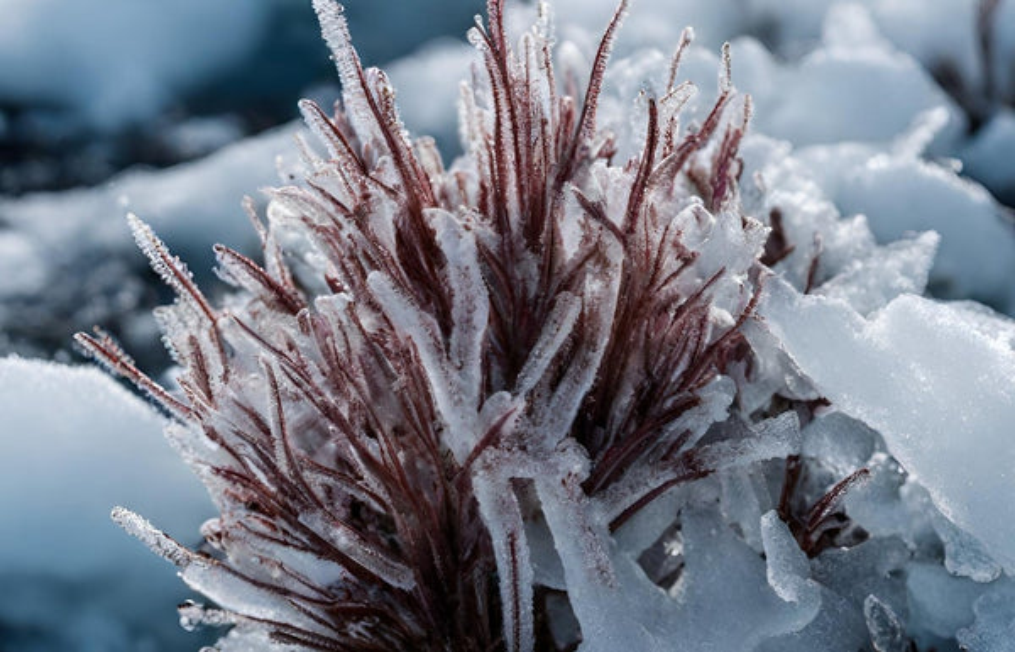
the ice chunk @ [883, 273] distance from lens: 416 millimeters
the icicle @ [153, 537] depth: 350 millimeters
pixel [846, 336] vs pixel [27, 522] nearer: pixel [846, 336]
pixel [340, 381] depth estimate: 349 millimeters
